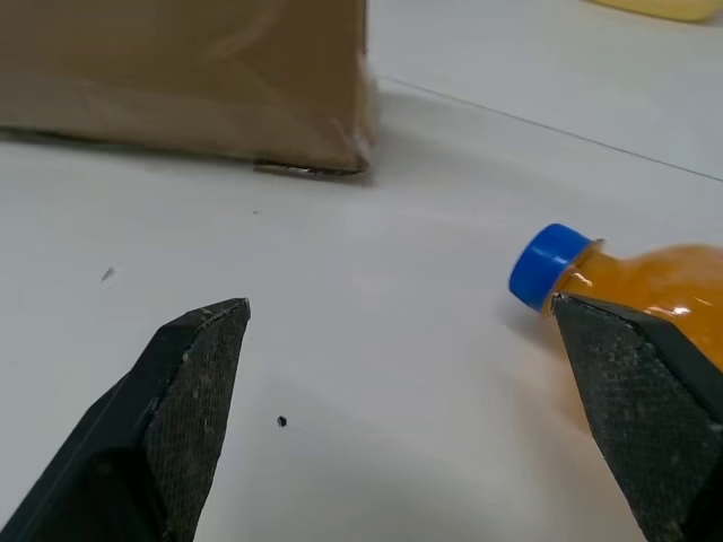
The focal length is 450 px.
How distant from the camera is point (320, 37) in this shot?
0.17m

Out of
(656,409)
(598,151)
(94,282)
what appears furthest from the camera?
(598,151)

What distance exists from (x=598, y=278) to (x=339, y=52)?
128 mm

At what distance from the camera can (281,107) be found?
197 mm

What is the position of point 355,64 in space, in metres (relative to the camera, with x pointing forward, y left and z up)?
(0.181, 0.001, 0.084)

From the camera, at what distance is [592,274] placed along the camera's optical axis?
13.7 cm

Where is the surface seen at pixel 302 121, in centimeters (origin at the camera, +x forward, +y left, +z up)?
(20.1, 2.5, 6.7)

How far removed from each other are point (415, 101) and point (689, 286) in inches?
8.54

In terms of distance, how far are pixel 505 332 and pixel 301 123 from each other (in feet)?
0.41

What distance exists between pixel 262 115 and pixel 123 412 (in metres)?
0.17

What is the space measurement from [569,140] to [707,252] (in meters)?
0.16

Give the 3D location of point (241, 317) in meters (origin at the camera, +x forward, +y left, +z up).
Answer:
(0.100, 0.026, -0.011)

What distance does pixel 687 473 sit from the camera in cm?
6.2

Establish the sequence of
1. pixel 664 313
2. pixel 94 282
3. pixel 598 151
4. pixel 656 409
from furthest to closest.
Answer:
1. pixel 598 151
2. pixel 94 282
3. pixel 664 313
4. pixel 656 409

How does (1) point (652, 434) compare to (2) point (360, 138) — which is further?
(2) point (360, 138)

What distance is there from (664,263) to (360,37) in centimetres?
13.4

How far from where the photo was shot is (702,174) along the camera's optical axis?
0.25 metres

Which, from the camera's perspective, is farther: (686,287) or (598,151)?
(598,151)

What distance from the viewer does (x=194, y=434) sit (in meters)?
0.07

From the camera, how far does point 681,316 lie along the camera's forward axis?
0.12 metres

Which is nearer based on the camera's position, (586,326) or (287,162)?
(586,326)

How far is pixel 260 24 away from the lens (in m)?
0.17

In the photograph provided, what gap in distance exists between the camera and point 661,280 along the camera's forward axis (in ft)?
0.40
